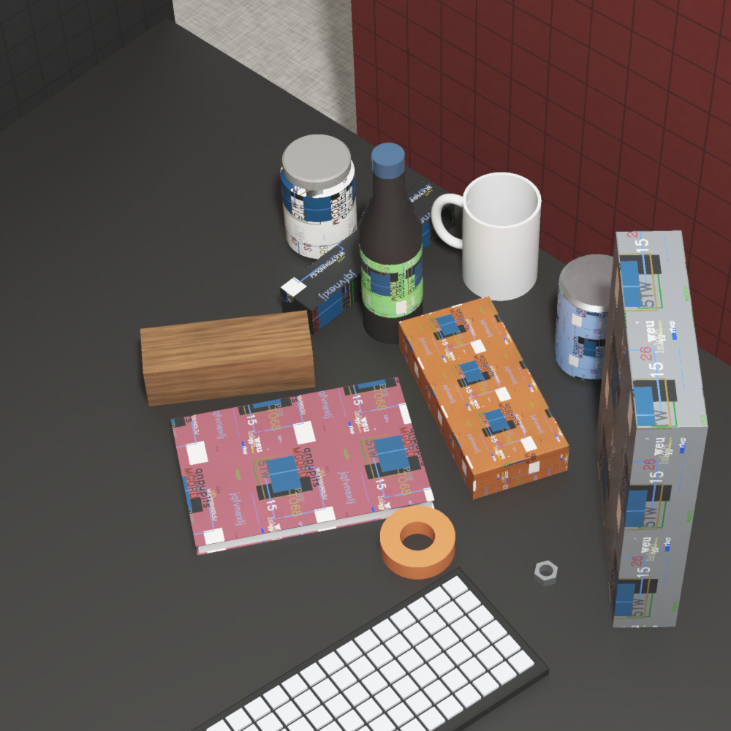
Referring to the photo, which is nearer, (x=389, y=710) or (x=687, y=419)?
(x=687, y=419)

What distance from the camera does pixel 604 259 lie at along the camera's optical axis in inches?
74.42

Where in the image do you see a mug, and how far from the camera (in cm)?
(493,248), 195.0 cm

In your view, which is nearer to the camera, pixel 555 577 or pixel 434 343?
pixel 555 577

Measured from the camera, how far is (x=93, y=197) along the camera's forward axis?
211.9cm

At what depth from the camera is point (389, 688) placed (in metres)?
1.705

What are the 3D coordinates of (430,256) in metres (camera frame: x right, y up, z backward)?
(0.067, 0.112, -2.050)

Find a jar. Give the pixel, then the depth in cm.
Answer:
(318, 194), 197.6 cm

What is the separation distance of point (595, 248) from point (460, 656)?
3.107ft

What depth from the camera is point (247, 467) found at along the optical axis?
1.864 meters

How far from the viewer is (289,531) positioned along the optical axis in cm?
182.4

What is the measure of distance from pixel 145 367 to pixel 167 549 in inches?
7.29

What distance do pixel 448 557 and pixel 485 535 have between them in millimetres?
49

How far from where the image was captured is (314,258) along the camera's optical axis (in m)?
2.044

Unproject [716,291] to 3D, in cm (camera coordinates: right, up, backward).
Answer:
(42.7, 9.0, -243.2)

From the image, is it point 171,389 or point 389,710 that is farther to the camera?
point 171,389

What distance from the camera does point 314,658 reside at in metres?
1.730

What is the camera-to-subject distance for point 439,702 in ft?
5.570

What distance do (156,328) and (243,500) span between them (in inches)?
8.08
